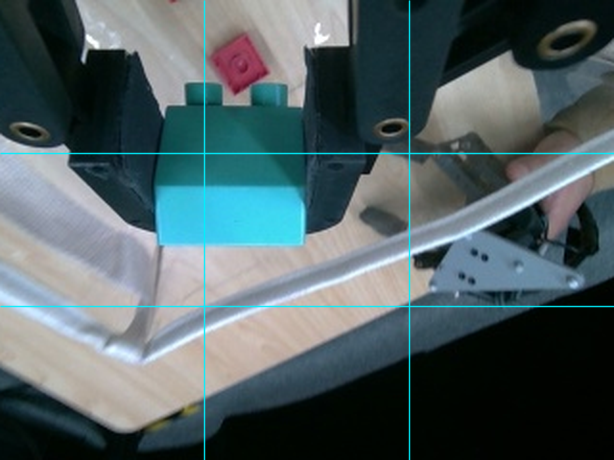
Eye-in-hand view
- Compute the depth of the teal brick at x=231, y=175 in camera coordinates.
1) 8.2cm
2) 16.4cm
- 1) 8.2cm
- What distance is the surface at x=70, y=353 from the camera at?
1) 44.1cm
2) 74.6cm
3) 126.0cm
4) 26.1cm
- 1) 44.1cm
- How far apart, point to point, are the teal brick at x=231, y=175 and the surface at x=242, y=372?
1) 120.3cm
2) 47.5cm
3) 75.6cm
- 2) 47.5cm
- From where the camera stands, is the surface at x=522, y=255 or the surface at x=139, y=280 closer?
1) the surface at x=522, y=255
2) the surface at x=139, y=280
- 2) the surface at x=139, y=280
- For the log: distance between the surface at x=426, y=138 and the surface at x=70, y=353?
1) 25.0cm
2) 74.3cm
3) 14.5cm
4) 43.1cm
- 4) 43.1cm
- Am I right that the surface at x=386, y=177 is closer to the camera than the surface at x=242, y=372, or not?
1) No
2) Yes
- 2) Yes
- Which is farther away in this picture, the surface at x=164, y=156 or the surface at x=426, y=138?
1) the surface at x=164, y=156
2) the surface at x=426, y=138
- 2) the surface at x=426, y=138
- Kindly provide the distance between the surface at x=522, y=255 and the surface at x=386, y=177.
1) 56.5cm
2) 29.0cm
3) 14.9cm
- 3) 14.9cm
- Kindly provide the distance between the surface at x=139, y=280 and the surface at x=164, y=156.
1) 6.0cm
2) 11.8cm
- 2) 11.8cm
